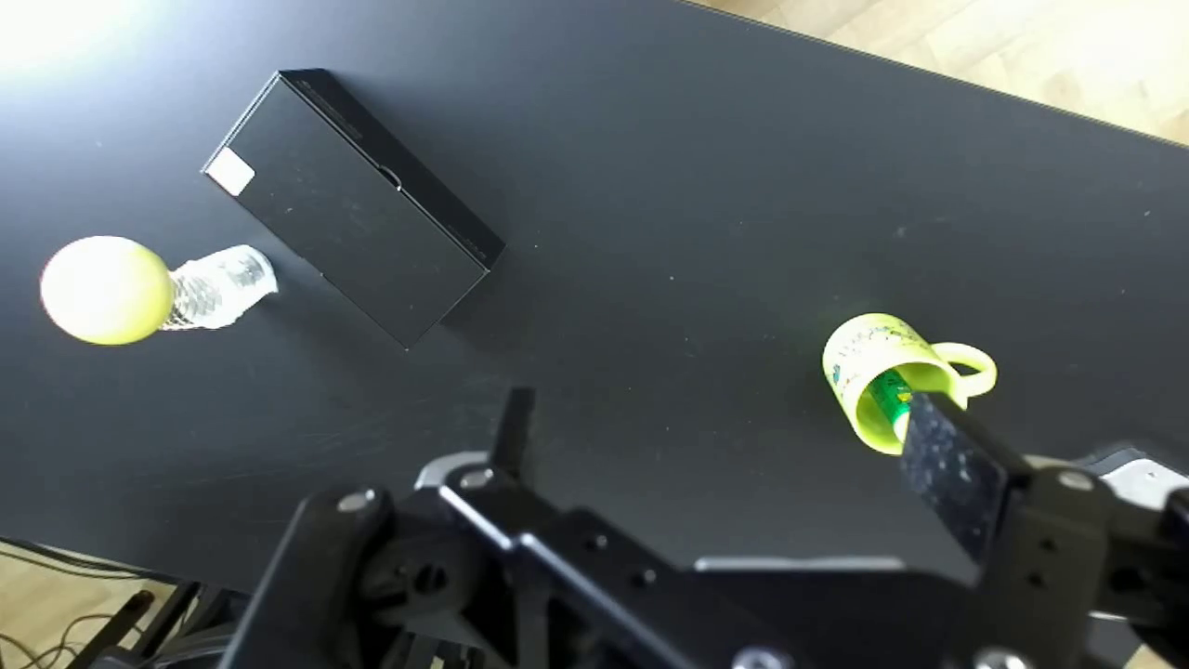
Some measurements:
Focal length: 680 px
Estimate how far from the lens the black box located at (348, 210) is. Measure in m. 0.509 m
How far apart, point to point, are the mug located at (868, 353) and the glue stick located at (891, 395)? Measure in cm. 4.6 cm
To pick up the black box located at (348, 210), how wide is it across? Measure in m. 0.118 m
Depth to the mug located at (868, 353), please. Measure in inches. 21.3 in
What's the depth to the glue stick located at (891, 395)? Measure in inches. 21.9 in
